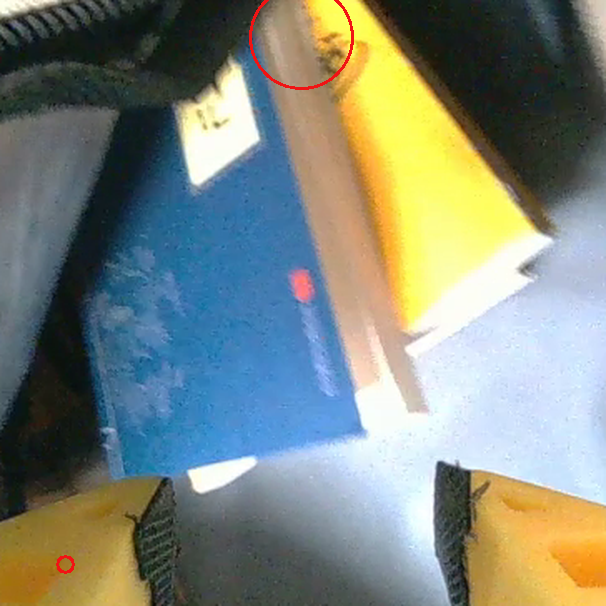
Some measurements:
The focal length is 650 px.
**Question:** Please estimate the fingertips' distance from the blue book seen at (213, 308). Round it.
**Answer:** 4 inches

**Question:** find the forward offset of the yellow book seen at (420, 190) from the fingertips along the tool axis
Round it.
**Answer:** 3 inches

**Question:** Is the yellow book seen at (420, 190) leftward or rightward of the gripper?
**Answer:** Right

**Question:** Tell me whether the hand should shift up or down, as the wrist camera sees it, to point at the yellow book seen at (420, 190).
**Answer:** Up

